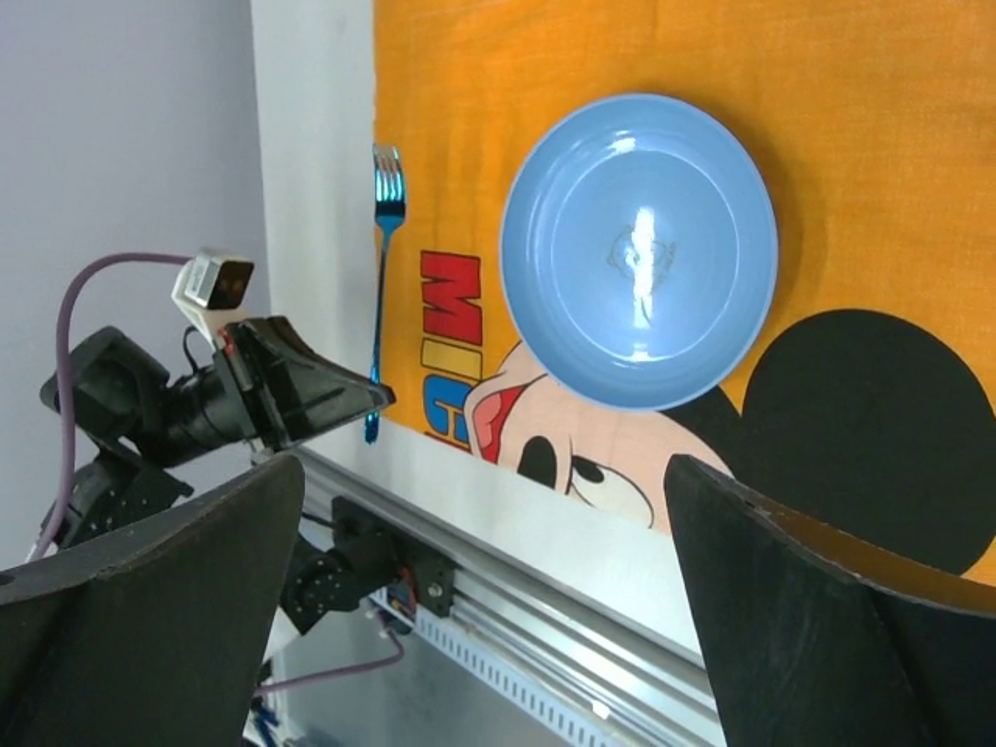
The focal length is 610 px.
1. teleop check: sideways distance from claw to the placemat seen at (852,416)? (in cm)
20.5 cm right
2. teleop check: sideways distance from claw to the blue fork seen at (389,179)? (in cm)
7.2 cm left
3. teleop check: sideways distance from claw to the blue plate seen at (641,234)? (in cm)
9.9 cm right
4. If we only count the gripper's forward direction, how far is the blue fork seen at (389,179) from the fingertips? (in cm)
30.7 cm
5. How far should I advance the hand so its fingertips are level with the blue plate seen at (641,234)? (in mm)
249 mm
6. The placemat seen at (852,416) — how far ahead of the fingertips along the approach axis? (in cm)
12.3 cm
